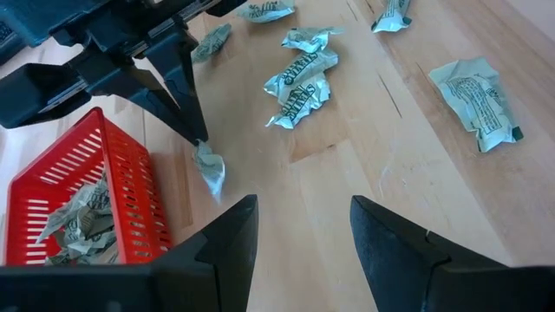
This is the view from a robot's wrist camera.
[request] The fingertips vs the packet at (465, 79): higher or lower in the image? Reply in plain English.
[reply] The fingertips are lower in the image.
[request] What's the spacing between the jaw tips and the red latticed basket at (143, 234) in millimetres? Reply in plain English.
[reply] Something like 126 millimetres.
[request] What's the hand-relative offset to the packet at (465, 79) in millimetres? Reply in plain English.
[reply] You'd move 94 millimetres right, 44 millimetres up and 66 millimetres forward.
